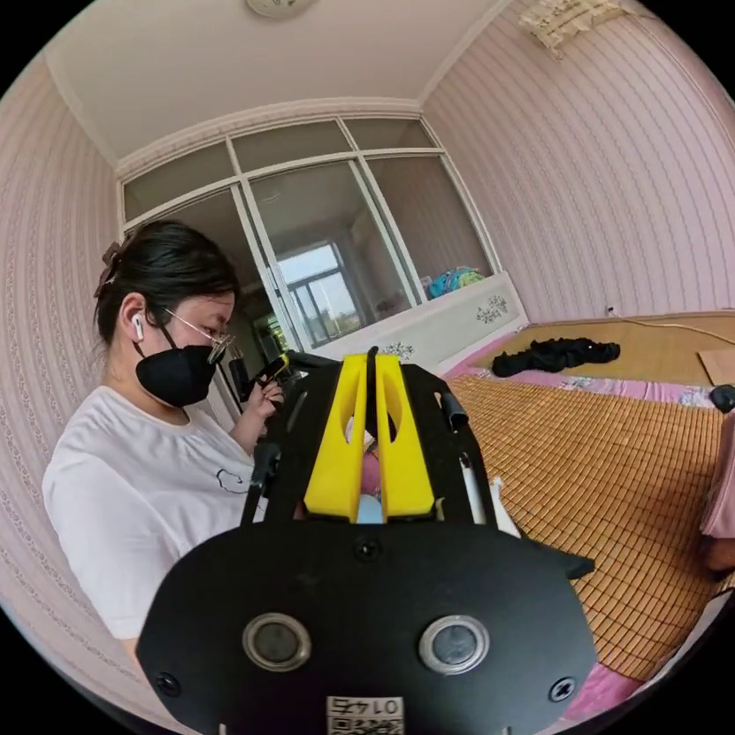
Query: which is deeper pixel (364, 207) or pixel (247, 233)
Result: pixel (364, 207)
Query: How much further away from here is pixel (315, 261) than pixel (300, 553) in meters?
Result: 1.49 m
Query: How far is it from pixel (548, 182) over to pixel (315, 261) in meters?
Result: 1.73 m
